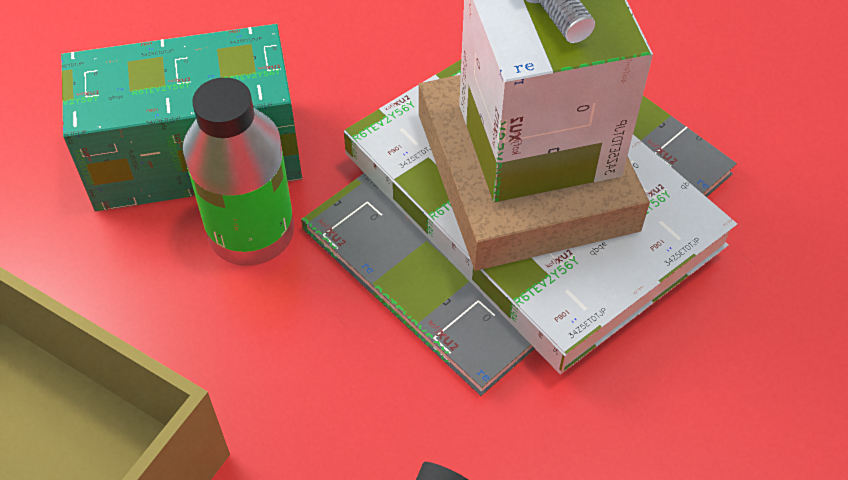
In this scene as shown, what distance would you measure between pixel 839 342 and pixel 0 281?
452mm

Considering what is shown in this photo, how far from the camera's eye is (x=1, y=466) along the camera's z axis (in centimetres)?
57.7

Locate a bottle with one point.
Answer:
[238, 174]

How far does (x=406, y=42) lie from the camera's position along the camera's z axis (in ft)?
2.458

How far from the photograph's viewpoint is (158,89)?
0.629 metres

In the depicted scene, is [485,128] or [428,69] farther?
[428,69]

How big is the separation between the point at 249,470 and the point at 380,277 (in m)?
0.130

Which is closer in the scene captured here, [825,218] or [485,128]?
[485,128]

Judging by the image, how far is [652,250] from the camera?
616 mm

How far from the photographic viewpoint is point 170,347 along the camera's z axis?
0.620 meters

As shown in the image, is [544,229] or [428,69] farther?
[428,69]

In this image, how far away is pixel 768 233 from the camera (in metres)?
0.664

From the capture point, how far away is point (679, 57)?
743mm

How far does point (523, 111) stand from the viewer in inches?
21.18

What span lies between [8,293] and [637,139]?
362mm

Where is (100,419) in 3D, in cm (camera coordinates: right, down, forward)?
(-17.2, 9.6, 59.2)

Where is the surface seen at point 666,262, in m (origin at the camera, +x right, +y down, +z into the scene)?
(0.134, 0.012, 0.612)

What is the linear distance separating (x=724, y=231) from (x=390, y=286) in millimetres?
190
